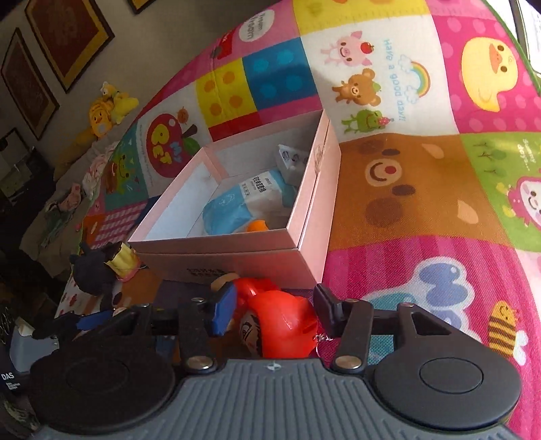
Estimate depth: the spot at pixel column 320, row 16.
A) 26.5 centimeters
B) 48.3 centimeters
A) 26.5 centimeters
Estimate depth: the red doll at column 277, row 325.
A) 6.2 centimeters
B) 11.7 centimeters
B) 11.7 centimeters
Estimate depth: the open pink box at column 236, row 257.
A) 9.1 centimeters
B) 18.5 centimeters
B) 18.5 centimeters
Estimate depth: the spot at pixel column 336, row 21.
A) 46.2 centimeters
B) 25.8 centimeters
B) 25.8 centimeters
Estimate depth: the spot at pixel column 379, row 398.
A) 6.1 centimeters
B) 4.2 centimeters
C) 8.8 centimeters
B) 4.2 centimeters
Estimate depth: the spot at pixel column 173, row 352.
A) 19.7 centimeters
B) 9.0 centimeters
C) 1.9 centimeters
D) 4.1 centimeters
A) 19.7 centimeters
